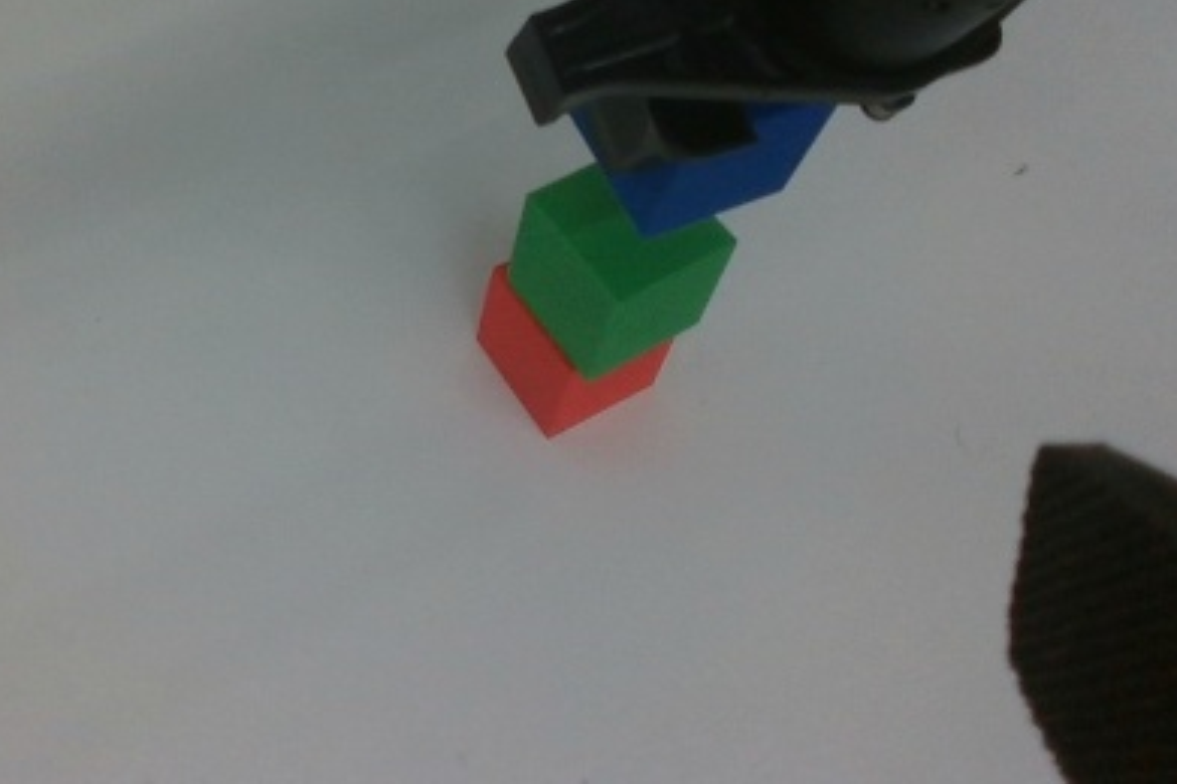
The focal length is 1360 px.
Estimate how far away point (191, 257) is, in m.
0.529
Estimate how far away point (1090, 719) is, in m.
0.107
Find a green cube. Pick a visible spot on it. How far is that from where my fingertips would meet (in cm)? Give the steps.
Where the fingertips would meet: at (477, 576), depth ≈ 11.9 cm
Green cube: at (617, 287), depth ≈ 42.2 cm
Forward = object depth - fingertip depth = 42.2 - 11.9 = 30.3 cm
Right of the fingertips ≈ 5.3 cm
Down from the fingertips ≈ -1.6 cm
Distance = sqrt(forward^2 + right^2 + down^2) = sqrt(30.3^2 + 5.3^2 + (-1.6)^2) = 30.8 cm
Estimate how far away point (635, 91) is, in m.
0.324
